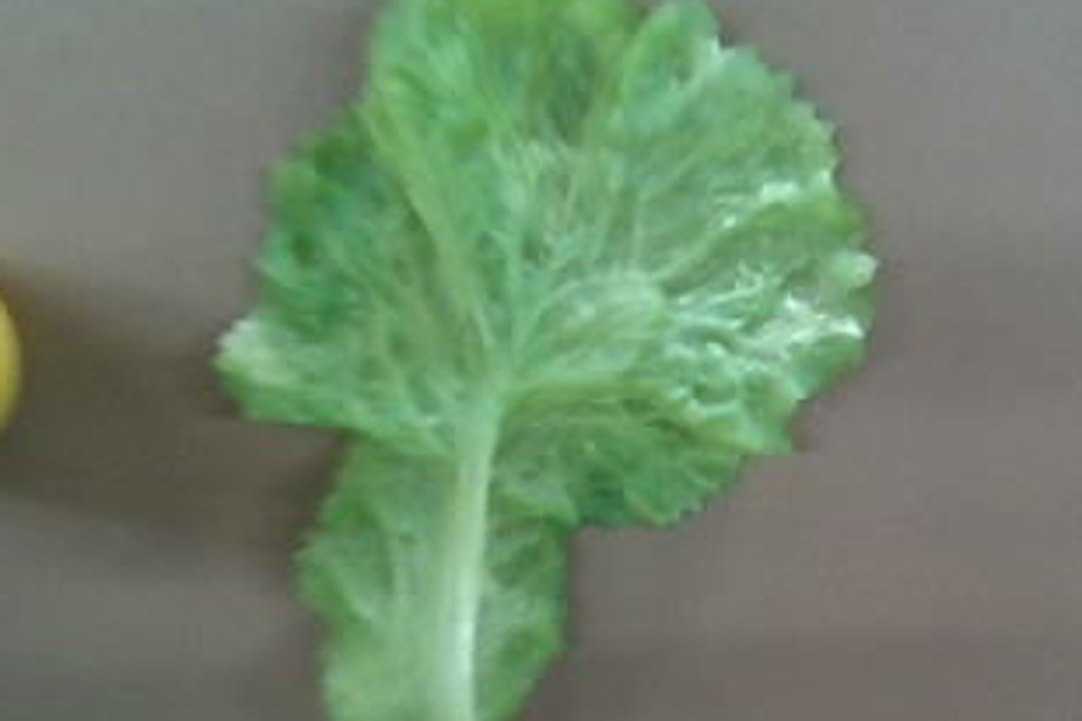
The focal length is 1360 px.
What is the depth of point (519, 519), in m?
0.279
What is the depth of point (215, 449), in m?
0.285
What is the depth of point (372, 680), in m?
0.272
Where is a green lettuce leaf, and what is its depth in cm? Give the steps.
Location: (569, 267)
Edges: (306, 598), (724, 44)
Size in the image = √((724 − 306)² + (598 − 44)²) = 694 px
Real size ≈ 13.7 cm
Distance = focal length × real size / size in the image = 1360 × 13.7 / 694 = 26.8 cm
